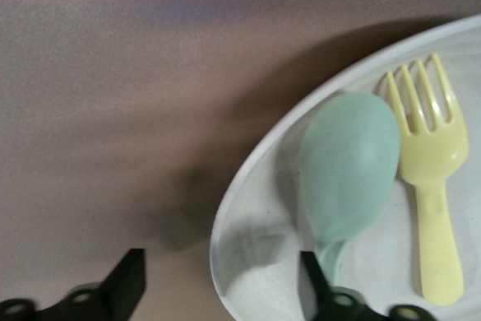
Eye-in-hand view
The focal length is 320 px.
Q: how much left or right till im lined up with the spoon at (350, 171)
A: Right: 5.0 centimeters
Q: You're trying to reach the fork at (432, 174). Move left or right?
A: Right
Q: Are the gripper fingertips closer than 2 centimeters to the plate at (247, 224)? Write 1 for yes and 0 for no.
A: 0
